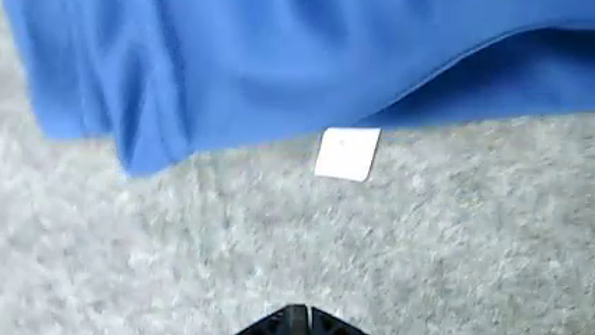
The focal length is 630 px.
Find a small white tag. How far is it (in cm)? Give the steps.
Pixel: (347, 152)
Endpoints: (320, 148), (374, 156)
Size in the image = √((374 - 320)² + (156 - 148)²) = 55 px
Physical size ≈ 1.5 cm
Depth = focal length × physical size / size in the image = 630 × 1.5 / 55 = 17.2 cm
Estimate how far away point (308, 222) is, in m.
0.18
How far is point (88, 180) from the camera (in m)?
0.18
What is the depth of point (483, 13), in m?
0.14
